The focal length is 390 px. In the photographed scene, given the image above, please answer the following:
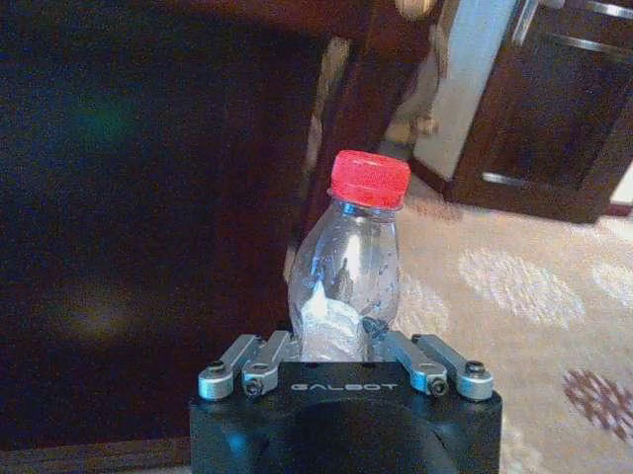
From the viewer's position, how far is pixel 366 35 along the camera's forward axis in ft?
1.18

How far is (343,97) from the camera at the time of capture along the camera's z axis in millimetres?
424

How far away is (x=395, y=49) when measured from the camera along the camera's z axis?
0.37 m

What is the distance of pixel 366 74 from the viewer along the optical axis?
1.325 ft

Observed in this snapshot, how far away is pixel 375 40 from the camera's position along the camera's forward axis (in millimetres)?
364

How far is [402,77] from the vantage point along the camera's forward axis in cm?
41.1

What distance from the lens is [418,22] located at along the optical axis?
35.8 cm

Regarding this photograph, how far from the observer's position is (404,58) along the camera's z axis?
1.263 ft
